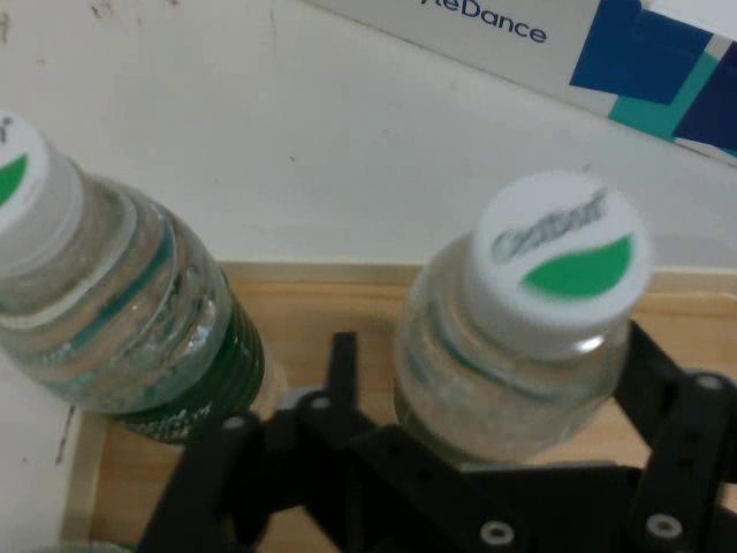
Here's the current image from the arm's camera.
What's the distance from my viewpoint to the point at (x=654, y=62)?
(A) 16 cm
(B) 33 cm
(C) 8 cm
(D) 65 cm

B

Is the point at (x=396, y=483) more distant from the camera than 7 cm?
(A) Yes
(B) No

A

How far does the point at (x=207, y=214) lie from the point of view of this shot?
(A) 37 cm
(B) 8 cm
(C) 17 cm

A

Range to the point at (x=149, y=356)?
(A) 19 cm
(B) 10 cm

A

From the point at (x=639, y=93), how far is the point at (x=149, y=356)?
(A) 55 cm
(B) 27 cm

B

